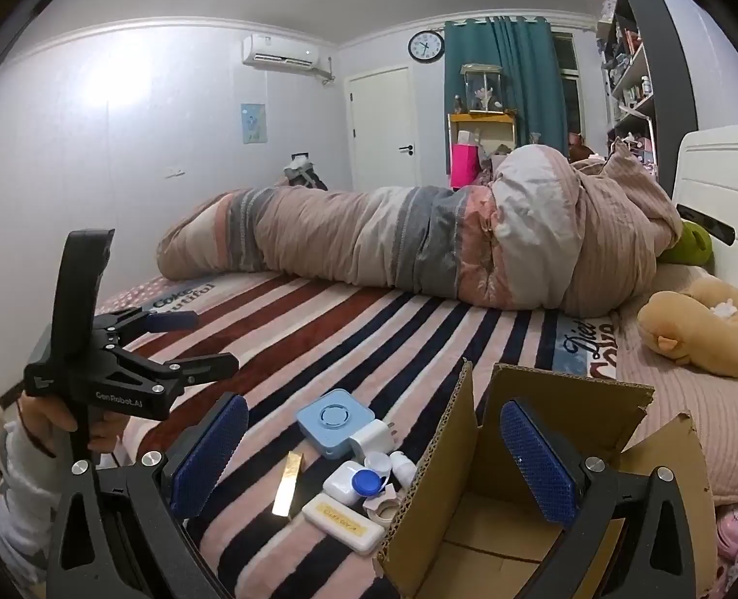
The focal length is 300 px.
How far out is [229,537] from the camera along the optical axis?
0.212 m

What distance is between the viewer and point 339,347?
1.765 feet

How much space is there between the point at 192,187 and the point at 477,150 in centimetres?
250.9

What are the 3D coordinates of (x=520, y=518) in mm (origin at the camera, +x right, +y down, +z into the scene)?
(155, 220, 214)

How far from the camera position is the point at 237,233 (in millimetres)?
831

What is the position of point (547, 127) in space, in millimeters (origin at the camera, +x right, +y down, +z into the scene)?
(1617, -1590, 2038)

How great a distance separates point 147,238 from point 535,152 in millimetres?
2432

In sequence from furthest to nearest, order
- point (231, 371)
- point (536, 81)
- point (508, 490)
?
point (536, 81)
point (508, 490)
point (231, 371)

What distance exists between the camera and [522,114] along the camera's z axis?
211.9cm

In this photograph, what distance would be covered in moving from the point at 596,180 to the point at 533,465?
0.633 meters

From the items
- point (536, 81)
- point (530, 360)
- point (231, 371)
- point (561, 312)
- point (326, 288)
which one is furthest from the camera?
point (536, 81)

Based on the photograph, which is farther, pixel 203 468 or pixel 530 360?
pixel 530 360

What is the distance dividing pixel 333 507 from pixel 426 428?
16.0cm

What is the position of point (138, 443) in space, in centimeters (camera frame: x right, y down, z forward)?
(-35.9, 21.9, 32.0)

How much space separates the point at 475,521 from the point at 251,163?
293.6cm

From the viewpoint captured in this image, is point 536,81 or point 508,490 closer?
point 508,490

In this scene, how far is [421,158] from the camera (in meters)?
3.004

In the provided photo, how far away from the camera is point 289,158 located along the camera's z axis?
2.770 m

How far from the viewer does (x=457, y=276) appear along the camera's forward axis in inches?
24.40

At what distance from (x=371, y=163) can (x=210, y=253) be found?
9.705 feet

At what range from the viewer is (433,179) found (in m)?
3.031

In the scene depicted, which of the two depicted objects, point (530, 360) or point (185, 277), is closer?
point (530, 360)

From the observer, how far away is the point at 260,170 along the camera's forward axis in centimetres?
253.9
